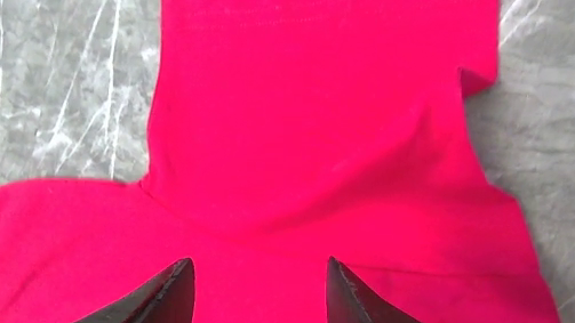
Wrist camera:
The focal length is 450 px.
Please report the distance between the fingertips and the red cloth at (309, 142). Use a full sentence. -> Distance from the claw tips to the red cloth is estimated at 4.0 inches.
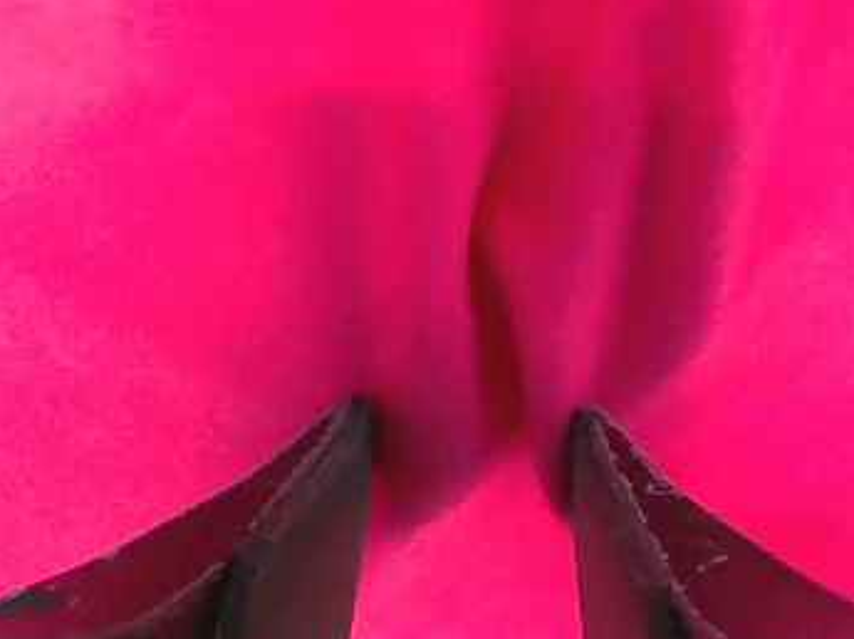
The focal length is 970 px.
Please report the distance between the fingertips and the red cloth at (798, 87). Use a full sentence. -> Distance from the claw tips to the red cloth is estimated at 2.7 inches.
